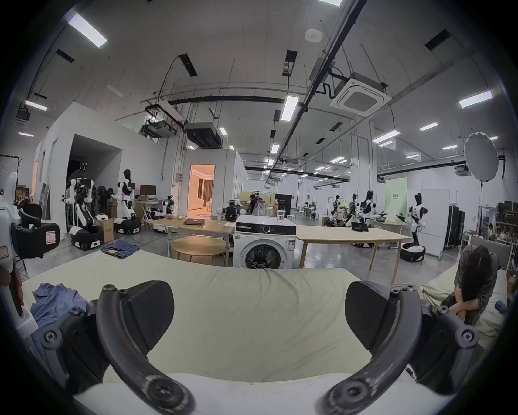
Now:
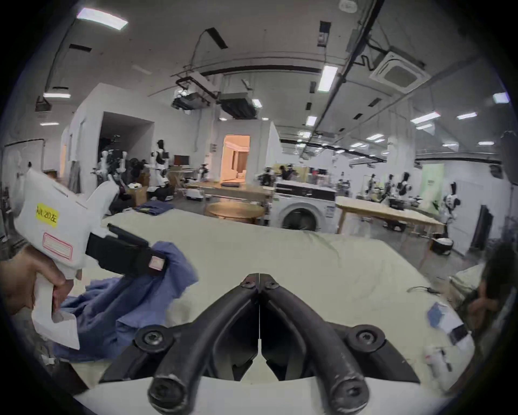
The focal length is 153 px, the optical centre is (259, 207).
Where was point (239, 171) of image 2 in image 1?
[206, 200]
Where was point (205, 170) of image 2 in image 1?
[170, 202]
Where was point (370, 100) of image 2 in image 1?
[331, 124]
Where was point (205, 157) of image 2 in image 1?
[171, 187]
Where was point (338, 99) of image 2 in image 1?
[301, 126]
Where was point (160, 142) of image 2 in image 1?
[127, 172]
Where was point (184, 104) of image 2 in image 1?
[151, 132]
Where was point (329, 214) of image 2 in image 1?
[290, 248]
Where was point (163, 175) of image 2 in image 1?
[129, 206]
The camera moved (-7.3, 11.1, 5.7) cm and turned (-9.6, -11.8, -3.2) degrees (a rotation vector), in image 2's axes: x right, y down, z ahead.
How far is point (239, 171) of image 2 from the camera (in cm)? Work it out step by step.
Match in image 1: (206, 200)
Lens distortion: small
Corrected for the turn = (206, 200) rotated by (9.6, 11.8, 3.2) degrees = (240, 173)
Disparity in y = 173 - 171 = 2 px, too small to triangulate
Estimated depth: about 682.7 cm
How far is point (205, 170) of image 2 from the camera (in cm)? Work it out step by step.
Match in image 1: (170, 202)
Lens distortion: too large to triangulate
Estimated depth: about 374.8 cm
